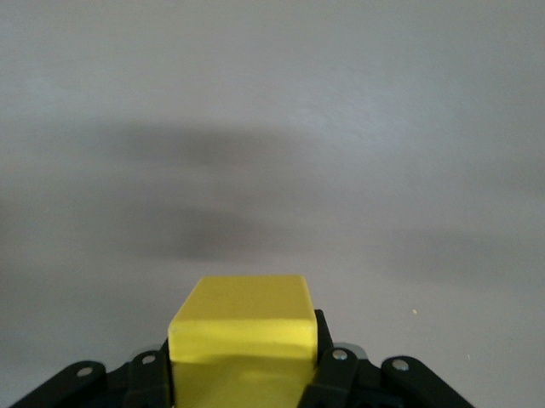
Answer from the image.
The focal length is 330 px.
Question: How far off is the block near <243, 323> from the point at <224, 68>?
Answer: About 249 millimetres.

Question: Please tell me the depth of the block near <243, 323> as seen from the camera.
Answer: About 111 millimetres.

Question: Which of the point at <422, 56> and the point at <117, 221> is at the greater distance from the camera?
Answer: The point at <117, 221>.

